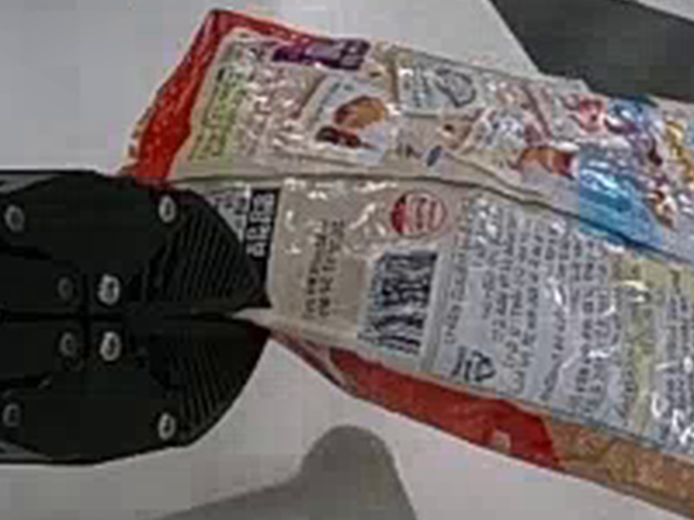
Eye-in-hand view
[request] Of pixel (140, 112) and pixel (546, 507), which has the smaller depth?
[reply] Pixel (546, 507)
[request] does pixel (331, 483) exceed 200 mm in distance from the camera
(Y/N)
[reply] Y
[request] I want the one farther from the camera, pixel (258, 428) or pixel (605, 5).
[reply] Pixel (605, 5)
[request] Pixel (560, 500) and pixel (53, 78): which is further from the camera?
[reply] Pixel (53, 78)
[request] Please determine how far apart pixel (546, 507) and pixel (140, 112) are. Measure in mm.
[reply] 338 mm
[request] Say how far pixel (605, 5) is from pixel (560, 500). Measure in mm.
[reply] 3338 mm
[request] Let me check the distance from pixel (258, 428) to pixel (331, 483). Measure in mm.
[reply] 45 mm
